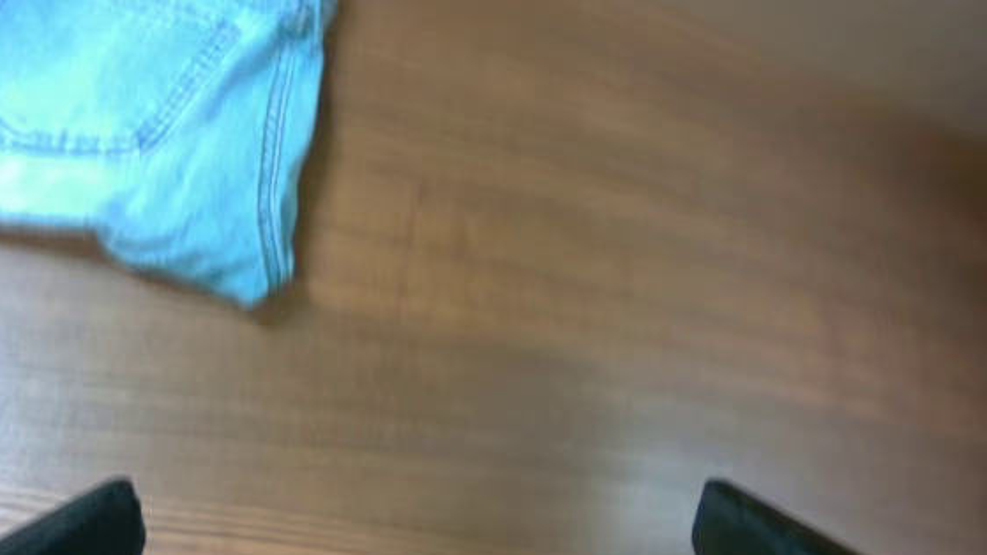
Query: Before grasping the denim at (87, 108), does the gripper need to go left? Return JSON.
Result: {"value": true}
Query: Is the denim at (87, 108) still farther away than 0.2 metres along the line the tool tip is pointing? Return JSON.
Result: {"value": true}
